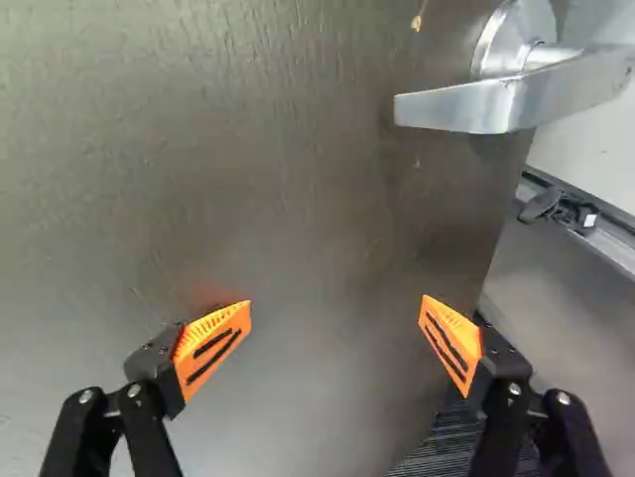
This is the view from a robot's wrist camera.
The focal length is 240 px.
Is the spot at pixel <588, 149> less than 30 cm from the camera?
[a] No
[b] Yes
a

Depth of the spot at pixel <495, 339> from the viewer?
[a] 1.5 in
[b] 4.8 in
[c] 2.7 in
b

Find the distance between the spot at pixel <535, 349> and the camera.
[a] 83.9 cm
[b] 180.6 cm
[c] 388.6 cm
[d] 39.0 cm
a

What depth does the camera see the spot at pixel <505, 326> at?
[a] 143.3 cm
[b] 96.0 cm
b

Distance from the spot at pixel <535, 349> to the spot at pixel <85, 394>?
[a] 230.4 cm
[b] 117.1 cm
b

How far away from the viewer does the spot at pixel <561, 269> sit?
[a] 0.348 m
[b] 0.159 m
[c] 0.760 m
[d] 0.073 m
c

